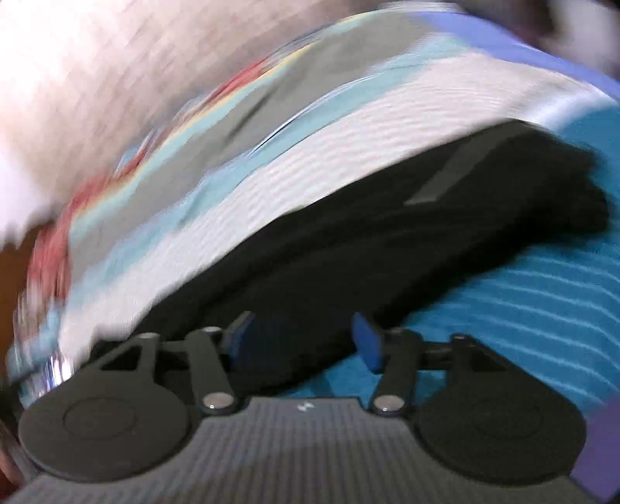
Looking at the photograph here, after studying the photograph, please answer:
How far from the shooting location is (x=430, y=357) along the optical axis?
3.04 inches

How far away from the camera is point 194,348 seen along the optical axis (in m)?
0.08

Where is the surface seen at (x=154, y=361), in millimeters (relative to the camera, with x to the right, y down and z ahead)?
(-40, 32, 65)

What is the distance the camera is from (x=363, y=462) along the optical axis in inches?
1.41

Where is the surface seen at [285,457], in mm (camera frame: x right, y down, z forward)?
(-3, 35, 38)

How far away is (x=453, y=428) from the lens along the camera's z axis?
0.130 ft

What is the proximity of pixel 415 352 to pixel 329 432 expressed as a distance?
4.3 centimetres

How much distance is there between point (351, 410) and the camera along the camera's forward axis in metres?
0.05

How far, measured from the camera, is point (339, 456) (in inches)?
1.48

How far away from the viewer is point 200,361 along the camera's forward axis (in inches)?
2.68

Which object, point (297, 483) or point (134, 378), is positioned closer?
point (297, 483)

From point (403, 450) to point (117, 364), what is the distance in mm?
77

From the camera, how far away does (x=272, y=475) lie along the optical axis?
0.110 ft

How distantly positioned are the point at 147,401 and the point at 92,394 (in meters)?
0.01

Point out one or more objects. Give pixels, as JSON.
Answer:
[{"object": "teal bedspread", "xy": [523, 310]}]
